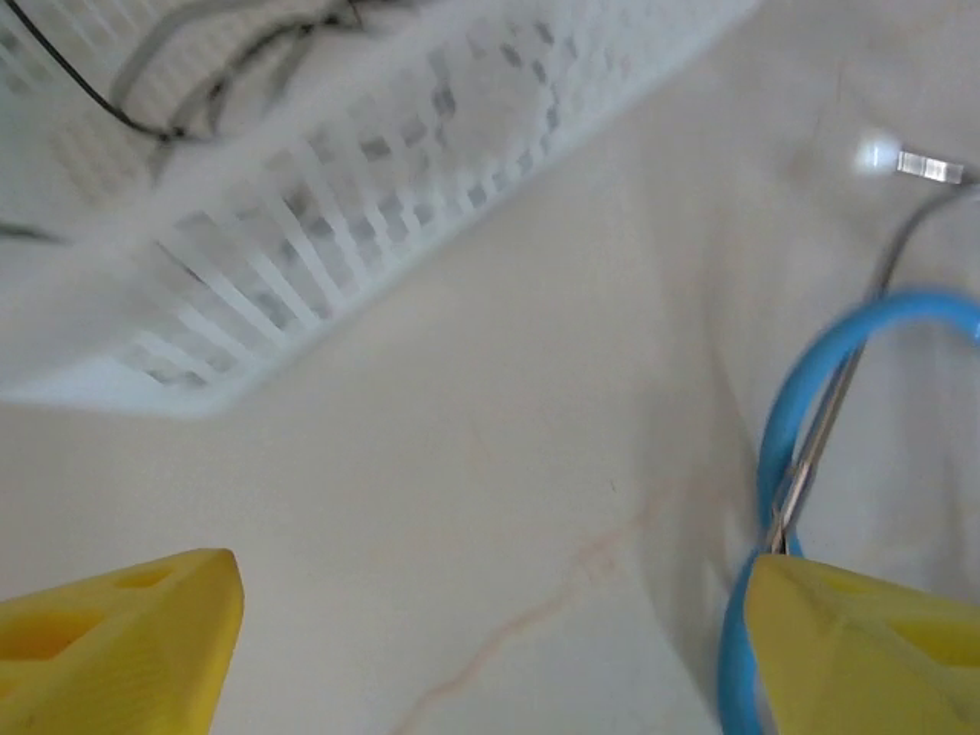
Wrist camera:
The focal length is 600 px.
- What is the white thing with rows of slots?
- It is a white plastic basket.
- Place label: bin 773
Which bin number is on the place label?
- Bin 773
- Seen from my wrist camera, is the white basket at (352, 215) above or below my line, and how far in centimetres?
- Up: 3.9 centimetres.
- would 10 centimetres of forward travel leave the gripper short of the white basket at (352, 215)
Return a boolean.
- False
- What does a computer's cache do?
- It keeps frequently used data close at hand so it can be accessed faster.
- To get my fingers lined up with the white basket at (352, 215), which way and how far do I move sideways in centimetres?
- Left: 3.6 centimetres.
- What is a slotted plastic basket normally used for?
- Holding and storing items
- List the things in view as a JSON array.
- ["white plastic basket", "dark cables", "blue curved tube or cord", "thin metallic grey cable or rod", "yellow gripper fingers", "pale surface with orange-brown veins"]
